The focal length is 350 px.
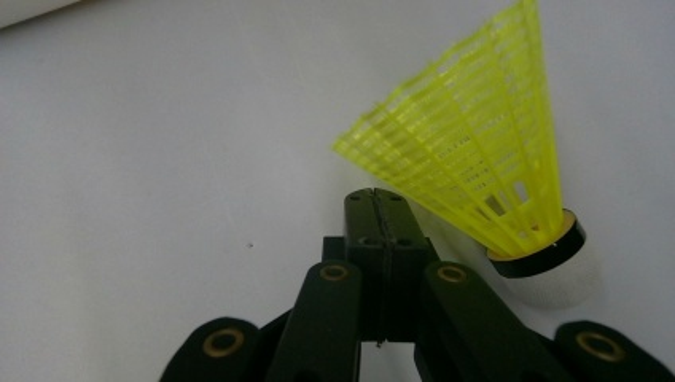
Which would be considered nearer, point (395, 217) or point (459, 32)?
point (395, 217)

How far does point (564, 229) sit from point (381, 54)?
3.63 inches

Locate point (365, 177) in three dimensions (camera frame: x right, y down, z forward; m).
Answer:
(0.009, -0.005, 0.110)

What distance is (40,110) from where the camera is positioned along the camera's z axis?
138mm

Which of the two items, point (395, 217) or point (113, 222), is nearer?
point (395, 217)

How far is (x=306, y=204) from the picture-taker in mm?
124

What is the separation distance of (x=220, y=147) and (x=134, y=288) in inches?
2.29

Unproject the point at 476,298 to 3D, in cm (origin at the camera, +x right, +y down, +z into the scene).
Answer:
(2.6, 2.0, 6.4)

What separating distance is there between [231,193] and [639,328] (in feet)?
0.468

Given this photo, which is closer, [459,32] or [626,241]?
[626,241]

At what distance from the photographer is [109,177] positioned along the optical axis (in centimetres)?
13.0

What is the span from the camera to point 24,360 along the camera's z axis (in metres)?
0.114

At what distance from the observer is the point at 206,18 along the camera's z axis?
0.481ft

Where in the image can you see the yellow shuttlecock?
(478, 167)

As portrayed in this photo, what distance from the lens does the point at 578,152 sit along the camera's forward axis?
0.126 m

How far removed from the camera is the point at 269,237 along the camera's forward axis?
122 millimetres

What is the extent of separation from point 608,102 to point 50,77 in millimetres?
223

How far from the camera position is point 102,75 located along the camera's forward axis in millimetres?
141
